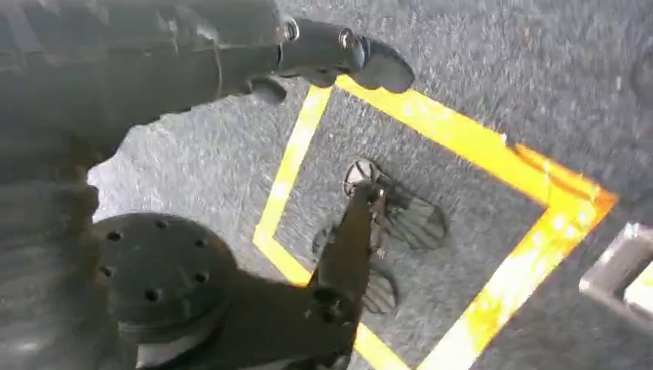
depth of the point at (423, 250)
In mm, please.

The depth is 604 mm.

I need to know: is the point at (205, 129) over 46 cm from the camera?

yes

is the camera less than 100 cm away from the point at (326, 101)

yes

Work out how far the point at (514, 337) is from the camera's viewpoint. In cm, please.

Its depth is about 52.3 cm.

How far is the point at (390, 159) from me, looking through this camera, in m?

It's about 0.629 m away.

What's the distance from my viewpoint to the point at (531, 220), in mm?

Looks like 491 mm.

